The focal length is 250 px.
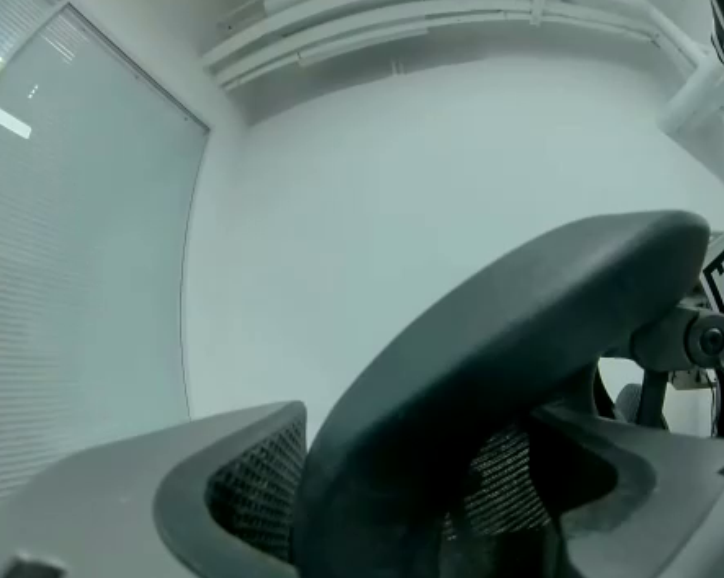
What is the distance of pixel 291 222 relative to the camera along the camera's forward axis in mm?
1315

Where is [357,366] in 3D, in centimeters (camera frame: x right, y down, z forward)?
(-2.8, 33.8, 106.6)

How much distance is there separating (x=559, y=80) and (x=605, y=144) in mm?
538

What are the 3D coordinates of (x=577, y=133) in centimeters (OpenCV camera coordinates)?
(107.3, -85.0, 84.6)

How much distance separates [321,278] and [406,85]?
4.116 feet

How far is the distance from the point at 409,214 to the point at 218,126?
136.0 cm

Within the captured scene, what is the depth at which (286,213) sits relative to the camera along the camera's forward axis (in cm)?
133.9

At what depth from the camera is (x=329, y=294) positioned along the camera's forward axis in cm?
116.6

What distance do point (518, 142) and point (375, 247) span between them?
0.90 m

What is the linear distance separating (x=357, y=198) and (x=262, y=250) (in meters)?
0.59

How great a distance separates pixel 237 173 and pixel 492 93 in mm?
1645

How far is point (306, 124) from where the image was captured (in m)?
1.43

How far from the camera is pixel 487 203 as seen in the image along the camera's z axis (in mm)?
970

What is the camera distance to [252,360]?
126.8 centimetres

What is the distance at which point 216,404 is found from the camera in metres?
1.16

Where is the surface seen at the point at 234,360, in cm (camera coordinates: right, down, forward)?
(-70.3, 37.8, 131.2)

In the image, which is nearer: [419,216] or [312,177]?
[419,216]

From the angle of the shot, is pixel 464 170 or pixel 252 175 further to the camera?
pixel 252 175

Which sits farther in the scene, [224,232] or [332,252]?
[224,232]

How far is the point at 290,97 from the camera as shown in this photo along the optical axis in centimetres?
156.3

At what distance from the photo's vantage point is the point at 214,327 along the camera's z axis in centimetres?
127.1
